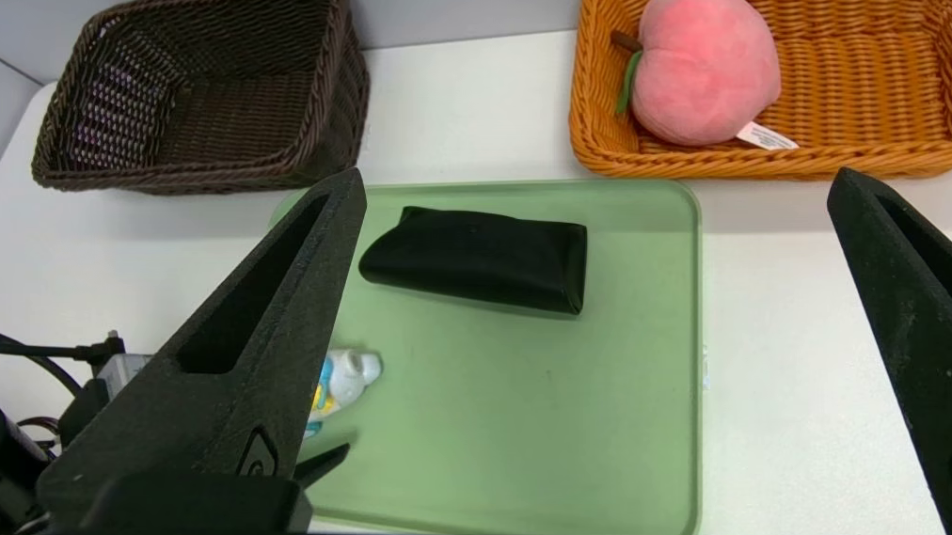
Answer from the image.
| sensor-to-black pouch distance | 45.4 centimeters. |
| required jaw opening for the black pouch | 6.5 centimeters. |
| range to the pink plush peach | 41.1 centimeters. |
